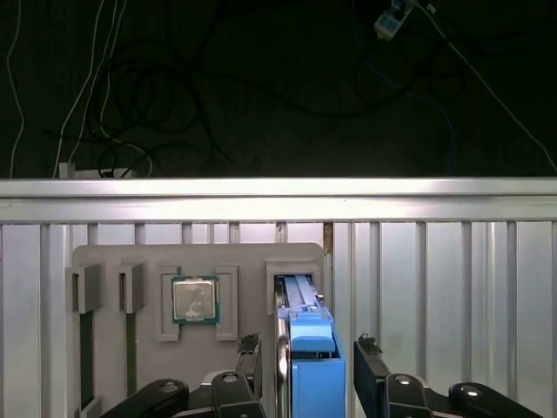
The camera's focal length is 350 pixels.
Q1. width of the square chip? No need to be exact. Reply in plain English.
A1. The span of the square chip from edge to edge is 4 cm.

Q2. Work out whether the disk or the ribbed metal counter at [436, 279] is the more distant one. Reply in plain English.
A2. Between the disk and the ribbed metal counter, the greater distance from the camera belongs to the ribbed metal counter.

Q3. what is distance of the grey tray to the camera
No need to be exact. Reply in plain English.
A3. Judging by eye, the grey tray is 28 cm from the camera.

